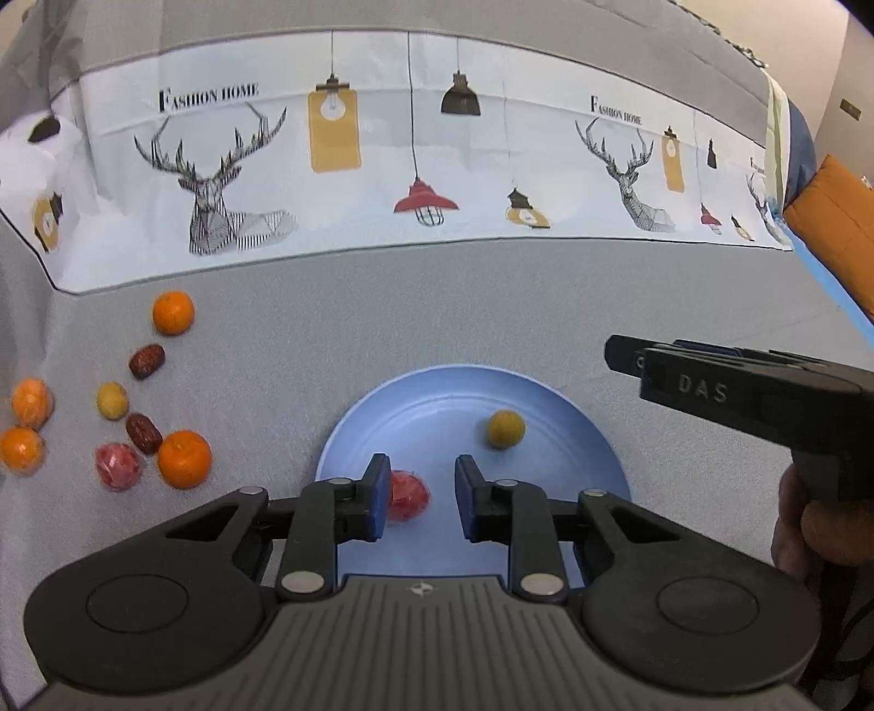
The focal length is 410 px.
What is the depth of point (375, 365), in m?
0.31
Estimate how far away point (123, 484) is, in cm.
19.7
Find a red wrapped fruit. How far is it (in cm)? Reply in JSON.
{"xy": [409, 495], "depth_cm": 21.9}
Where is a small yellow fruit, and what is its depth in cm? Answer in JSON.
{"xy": [113, 400], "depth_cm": 22.8}
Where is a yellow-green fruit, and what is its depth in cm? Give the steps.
Pixel: (506, 430)
Opposite edges: (485, 429), (526, 429)
Size in the image = 526 - 485 = 41 px
Actual size: about 2.8 cm
Depth = focal length * actual size / size in the image = 410 * 2.8 / 41 = 28.0 cm
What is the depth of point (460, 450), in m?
0.27
